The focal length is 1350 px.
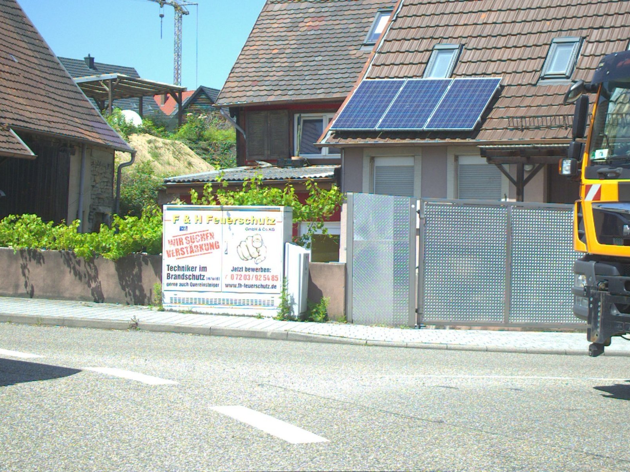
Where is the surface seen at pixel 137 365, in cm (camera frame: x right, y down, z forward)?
(-173, 126, 1315)

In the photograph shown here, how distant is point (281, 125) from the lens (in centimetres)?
3074

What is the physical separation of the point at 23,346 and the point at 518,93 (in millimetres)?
12728

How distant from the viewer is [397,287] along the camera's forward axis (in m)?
19.5

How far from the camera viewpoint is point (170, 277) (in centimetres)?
2015

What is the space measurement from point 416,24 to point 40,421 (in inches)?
764

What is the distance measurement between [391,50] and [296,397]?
679 inches

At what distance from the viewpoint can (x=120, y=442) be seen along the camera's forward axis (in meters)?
8.63

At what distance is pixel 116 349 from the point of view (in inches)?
594

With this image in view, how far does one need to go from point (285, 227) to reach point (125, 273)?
9.12 ft

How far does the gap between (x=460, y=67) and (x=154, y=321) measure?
1054 centimetres

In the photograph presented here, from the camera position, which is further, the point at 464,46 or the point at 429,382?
the point at 464,46

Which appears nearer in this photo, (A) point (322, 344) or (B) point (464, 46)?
(A) point (322, 344)

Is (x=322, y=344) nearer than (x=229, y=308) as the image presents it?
Yes

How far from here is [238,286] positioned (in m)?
19.2

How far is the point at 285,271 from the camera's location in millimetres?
19088

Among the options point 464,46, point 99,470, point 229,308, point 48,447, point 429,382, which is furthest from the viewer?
point 464,46

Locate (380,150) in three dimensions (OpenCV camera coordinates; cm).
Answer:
(124, -163, 2568)

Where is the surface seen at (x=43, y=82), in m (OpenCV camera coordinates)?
(-6.39, -3.59, 31.71)

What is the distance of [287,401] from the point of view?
10526 millimetres

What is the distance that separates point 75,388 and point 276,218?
8298 mm

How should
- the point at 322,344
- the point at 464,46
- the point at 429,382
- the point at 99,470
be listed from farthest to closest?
the point at 464,46 → the point at 322,344 → the point at 429,382 → the point at 99,470

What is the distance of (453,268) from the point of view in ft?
64.1
